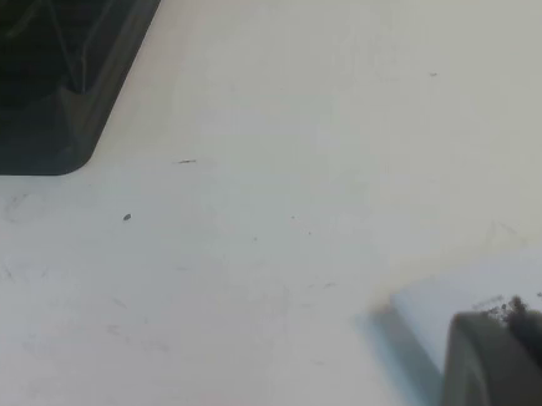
Q1. Does the white table seen at x=233, y=290 fall at a range of less than 0.5 m from the camera? (Y/N)
A1. Y

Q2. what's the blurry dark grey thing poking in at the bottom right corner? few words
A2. probably the gripper's finger

Q3. what depth is the surface at x=172, y=86 at
Reply in plain English.
A3. Along the camera's viewing axis, the surface at x=172, y=86 is 0.423 m out.

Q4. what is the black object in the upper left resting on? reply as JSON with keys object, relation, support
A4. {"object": "black object", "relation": "on", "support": "white surface"}

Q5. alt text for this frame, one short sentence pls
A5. A scuffed white surface with part of a black object at the top left and a white item with dark markings near a blurry gripper finger at the lower right.

Q6. the depth at the surface at x=19, y=360? Reply in plain English.
A6. The distance between the lens and the surface at x=19, y=360 is 0.279 m.

